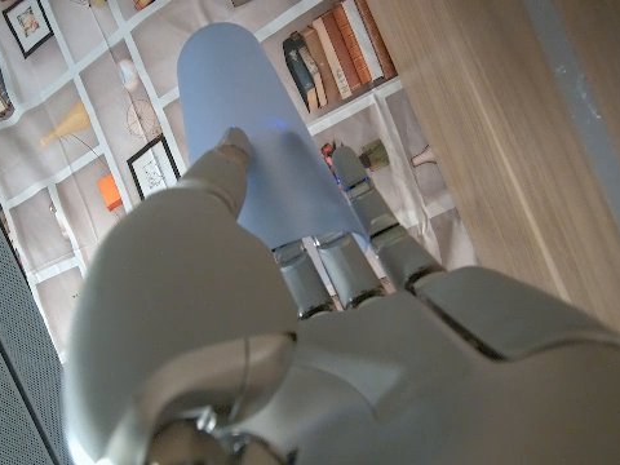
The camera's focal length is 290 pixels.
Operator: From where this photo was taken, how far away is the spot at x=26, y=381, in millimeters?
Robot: 1006 millimeters
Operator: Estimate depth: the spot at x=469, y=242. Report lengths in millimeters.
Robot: 475 millimeters
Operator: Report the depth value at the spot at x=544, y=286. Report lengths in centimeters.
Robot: 33.3 centimeters
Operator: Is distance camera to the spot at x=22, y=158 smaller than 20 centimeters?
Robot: Nope
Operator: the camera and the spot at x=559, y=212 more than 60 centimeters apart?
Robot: Nope
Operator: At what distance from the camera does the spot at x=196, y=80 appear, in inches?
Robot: 6.3 inches
